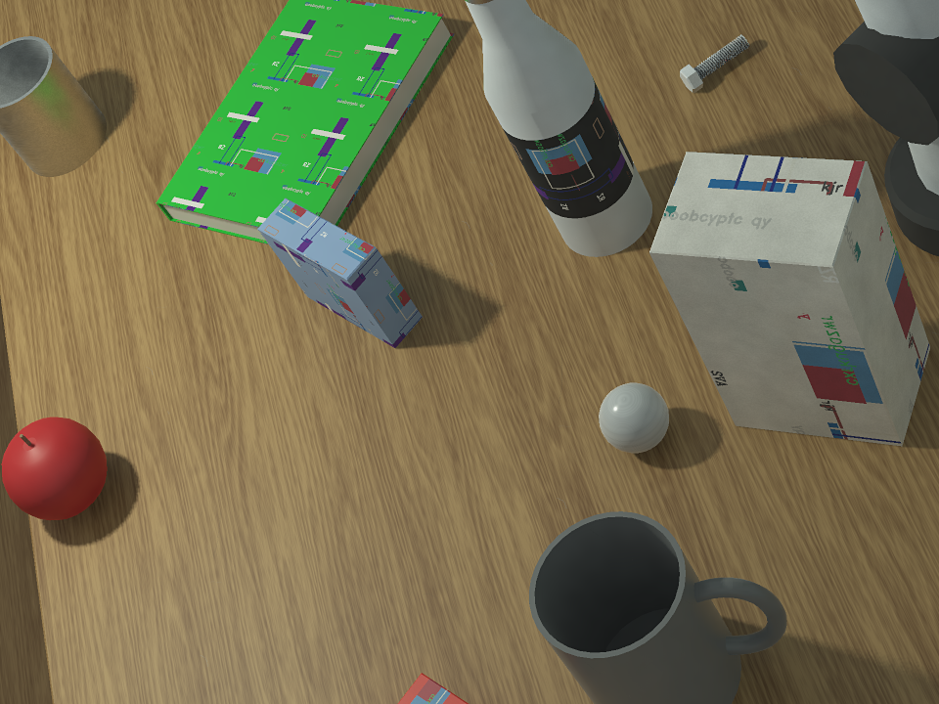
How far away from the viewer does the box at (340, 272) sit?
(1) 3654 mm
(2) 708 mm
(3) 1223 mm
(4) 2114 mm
(3) 1223 mm
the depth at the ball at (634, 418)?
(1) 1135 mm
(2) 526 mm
(1) 1135 mm
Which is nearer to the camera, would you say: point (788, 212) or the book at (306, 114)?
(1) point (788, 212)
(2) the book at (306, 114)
(1) point (788, 212)
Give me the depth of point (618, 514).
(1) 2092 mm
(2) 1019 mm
(2) 1019 mm
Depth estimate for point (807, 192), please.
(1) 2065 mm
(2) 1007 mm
(2) 1007 mm
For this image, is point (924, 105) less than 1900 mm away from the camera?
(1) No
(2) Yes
(2) Yes
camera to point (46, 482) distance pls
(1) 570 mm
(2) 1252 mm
(2) 1252 mm
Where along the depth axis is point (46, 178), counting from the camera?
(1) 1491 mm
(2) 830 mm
(1) 1491 mm
